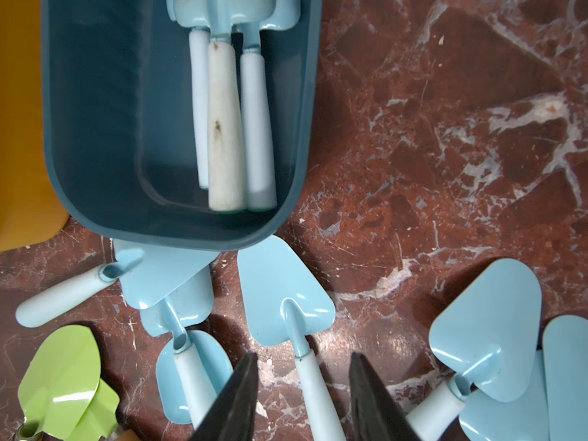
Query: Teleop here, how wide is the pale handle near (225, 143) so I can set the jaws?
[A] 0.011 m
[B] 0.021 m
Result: [B] 0.021 m
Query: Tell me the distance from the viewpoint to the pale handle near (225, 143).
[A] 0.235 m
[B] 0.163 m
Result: [B] 0.163 m
